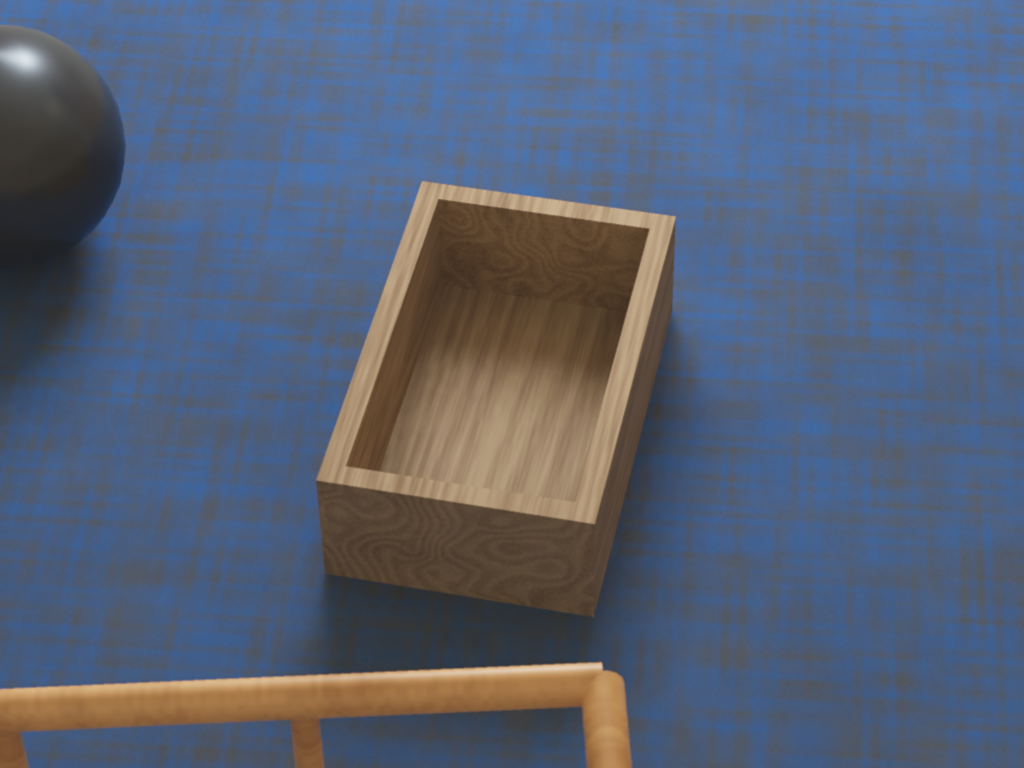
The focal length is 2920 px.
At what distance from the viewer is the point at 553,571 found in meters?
0.717

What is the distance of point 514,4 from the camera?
35.10 inches

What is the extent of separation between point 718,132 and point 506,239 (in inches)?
3.76

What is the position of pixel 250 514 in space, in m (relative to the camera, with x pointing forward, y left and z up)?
(0.751, 0.067, -0.034)

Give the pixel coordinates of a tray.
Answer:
(499, 399)

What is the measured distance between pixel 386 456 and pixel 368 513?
4.6 centimetres

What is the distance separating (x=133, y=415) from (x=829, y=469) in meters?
0.184

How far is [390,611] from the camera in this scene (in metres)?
0.728

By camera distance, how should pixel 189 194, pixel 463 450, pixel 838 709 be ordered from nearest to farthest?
pixel 838 709
pixel 463 450
pixel 189 194

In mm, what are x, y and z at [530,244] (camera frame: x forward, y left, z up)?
(785, -5, 38)

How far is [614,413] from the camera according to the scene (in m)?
0.725

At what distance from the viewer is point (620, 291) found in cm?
79.0

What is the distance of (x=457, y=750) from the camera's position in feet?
2.291

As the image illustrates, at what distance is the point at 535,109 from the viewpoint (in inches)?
33.78

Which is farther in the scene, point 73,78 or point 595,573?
point 73,78

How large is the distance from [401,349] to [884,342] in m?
0.133

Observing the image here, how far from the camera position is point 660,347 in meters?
0.784

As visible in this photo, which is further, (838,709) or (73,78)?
(73,78)
